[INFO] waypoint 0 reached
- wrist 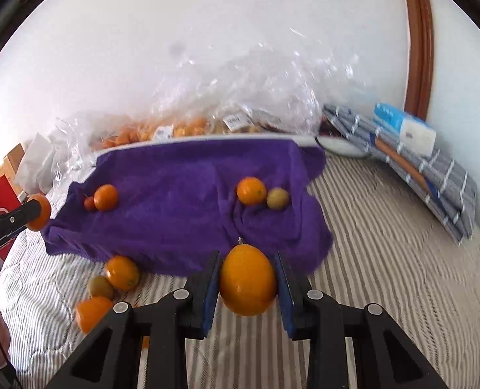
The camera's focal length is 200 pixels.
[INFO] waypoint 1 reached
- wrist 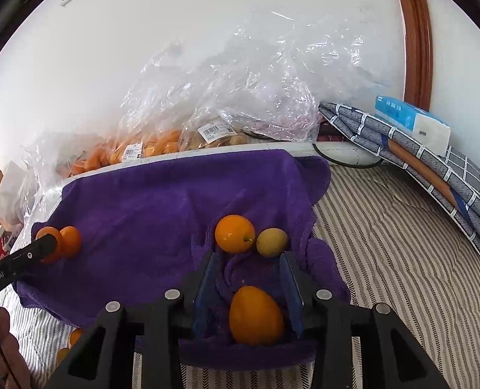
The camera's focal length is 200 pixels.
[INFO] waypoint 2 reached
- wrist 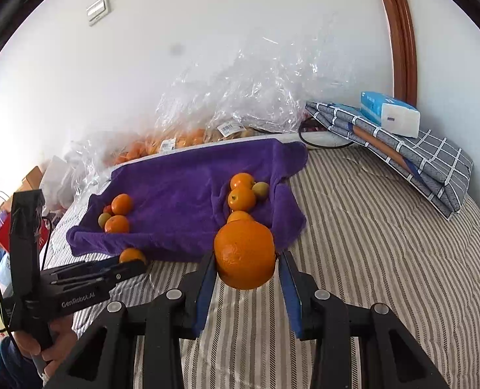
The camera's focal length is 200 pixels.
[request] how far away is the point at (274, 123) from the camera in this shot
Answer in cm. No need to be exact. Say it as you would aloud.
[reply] thirty-five centimetres
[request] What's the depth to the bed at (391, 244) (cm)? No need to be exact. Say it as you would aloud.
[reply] seventeen centimetres
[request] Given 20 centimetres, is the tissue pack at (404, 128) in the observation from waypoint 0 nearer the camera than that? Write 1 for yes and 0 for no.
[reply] 0
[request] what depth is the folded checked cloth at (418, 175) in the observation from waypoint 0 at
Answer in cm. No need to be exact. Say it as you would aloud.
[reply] nineteen centimetres
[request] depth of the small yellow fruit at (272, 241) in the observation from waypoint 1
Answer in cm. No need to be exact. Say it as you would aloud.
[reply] fifteen centimetres
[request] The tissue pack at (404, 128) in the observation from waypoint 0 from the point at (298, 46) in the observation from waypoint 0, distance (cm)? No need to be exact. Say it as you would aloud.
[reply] twenty-three centimetres
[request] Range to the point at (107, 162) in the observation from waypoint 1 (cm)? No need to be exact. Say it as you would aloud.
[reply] thirty-five centimetres
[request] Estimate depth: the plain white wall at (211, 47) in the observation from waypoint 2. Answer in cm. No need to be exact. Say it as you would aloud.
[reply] forty centimetres
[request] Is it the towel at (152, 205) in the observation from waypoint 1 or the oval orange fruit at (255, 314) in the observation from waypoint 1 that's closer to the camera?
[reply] the oval orange fruit
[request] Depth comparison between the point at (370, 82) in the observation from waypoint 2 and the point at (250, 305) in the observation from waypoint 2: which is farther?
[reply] the point at (370, 82) in the observation from waypoint 2
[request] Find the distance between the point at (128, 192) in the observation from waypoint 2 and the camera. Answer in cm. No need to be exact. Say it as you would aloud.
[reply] thirty-six centimetres
